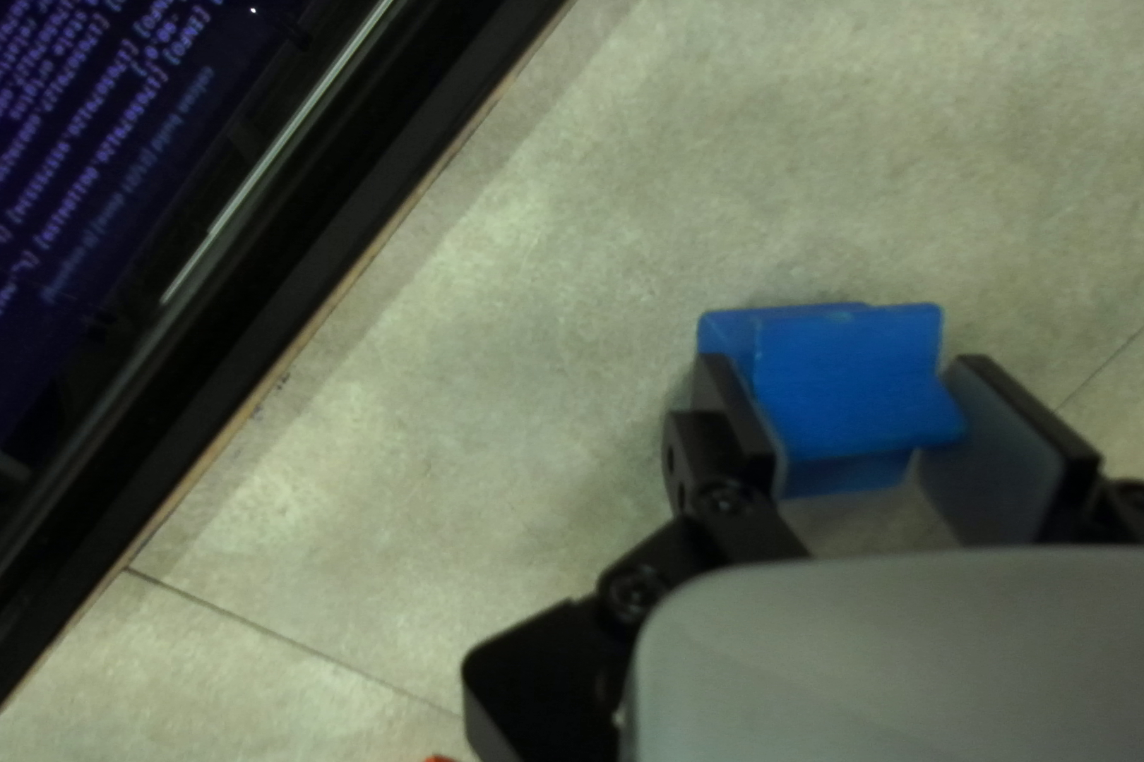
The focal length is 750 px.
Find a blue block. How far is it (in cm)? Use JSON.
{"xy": [836, 360], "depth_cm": 14.5}
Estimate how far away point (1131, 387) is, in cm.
20.9
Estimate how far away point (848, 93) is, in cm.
15.4
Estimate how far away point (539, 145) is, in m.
0.144
